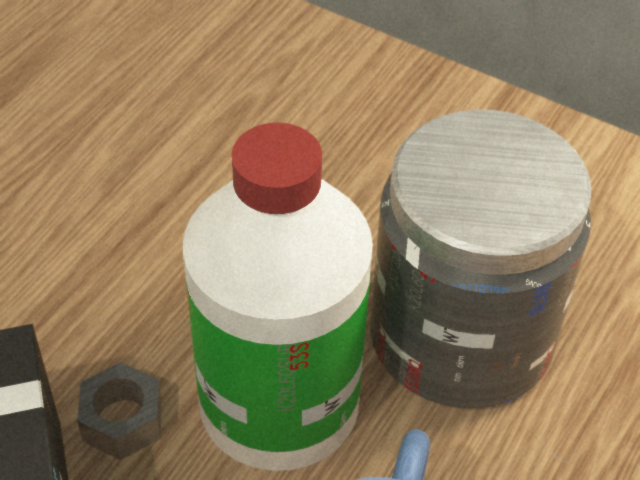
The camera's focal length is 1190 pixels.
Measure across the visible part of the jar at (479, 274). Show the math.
Real span ≈ 12.4 cm
Edge pixels: (467, 407), (494, 110)
Apparent span = sqrt((494 - 467)^2 + (407 - 110)^2) = 298 px
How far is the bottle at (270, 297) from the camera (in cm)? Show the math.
Real span ≈ 6.5 cm
Edge pixels: (187, 297), (367, 297)
Apparent span = 367 - 187 = 180 px
Depth = focal length * real span / apparent span = 1190 * 6.5 / 180 = 43.0 cm
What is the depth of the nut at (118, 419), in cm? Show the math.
Real span ≈ 4.0 cm
Edge pixels: (117, 458), (121, 362)
Apparent span = sqrt((121 - 117)^2 + (458 - 362)^2) = 96 px
Depth = focal length * real span / apparent span = 1190 * 4.0 / 96 = 49.6 cm
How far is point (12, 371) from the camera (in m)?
0.428
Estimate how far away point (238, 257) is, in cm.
40.4
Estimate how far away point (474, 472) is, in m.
0.488
